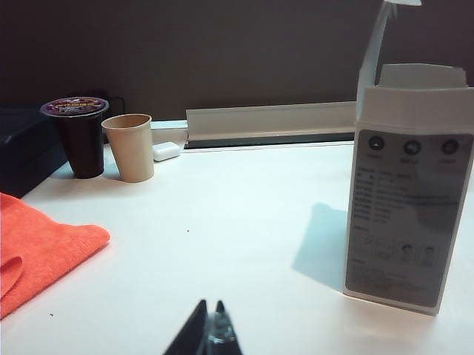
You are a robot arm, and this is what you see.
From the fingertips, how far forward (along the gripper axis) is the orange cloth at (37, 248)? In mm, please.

224 millimetres

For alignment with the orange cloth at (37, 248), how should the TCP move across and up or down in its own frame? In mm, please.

222 millimetres to the left, 170 millimetres down

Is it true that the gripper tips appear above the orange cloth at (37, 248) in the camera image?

no

